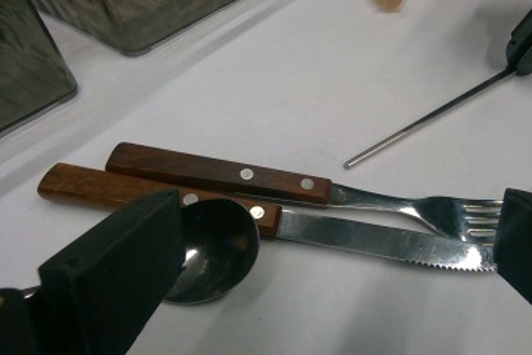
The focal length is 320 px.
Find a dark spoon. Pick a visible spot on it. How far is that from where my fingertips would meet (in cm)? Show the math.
Where the fingertips would meet: at (338, 195), depth ≈ 11.2 cm
Dark spoon: at (213, 247), depth ≈ 11.6 cm
Ahead = object depth - fingertip depth = 11.6 - 11.2 = 0.4 cm
Right of the fingertips ≈ -4.5 cm
Down from the fingertips ≈ 1.9 cm
Straight-line distance = √(ahead² + right² + down²) = √(0.4² + (-4.5)² + 1.9²) = 4.9 cm
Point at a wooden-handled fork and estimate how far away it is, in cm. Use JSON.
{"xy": [408, 206], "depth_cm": 14.6}
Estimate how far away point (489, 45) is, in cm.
24.9
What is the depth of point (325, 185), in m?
0.141
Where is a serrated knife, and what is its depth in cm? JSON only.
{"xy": [365, 240], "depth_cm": 13.3}
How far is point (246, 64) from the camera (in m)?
0.202
